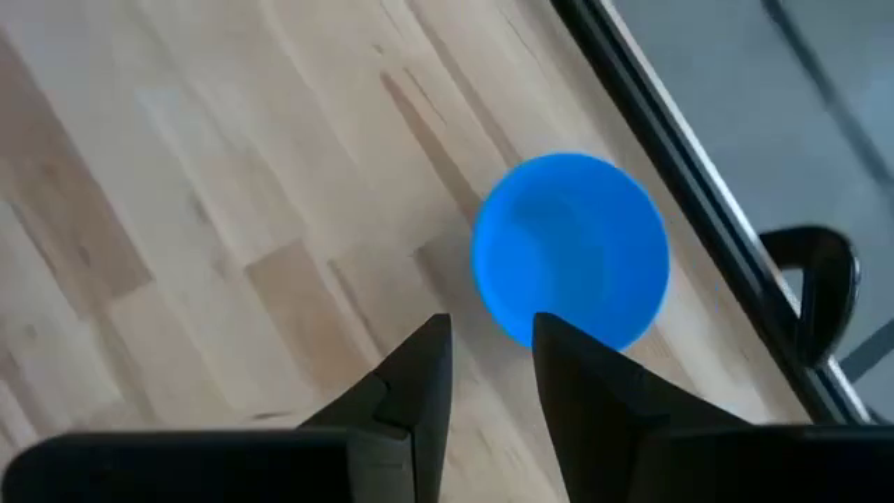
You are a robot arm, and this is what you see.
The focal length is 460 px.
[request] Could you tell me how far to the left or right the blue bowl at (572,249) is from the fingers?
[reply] right: 68 millimetres
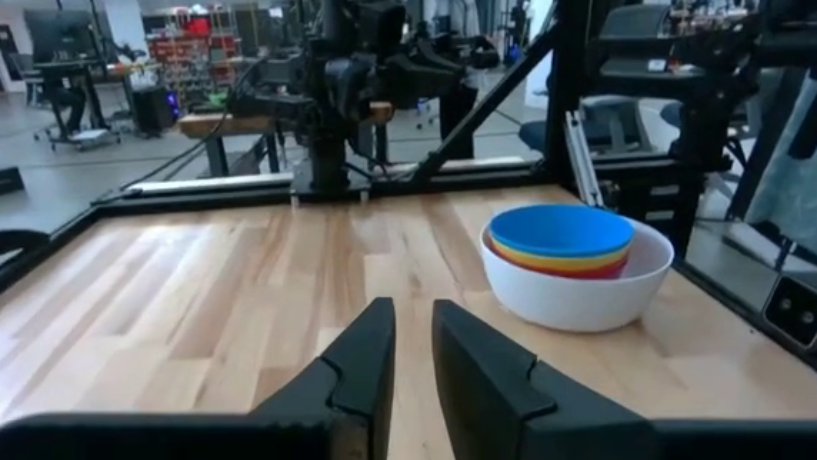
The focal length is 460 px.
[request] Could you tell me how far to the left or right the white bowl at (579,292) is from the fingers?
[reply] right: 150 millimetres
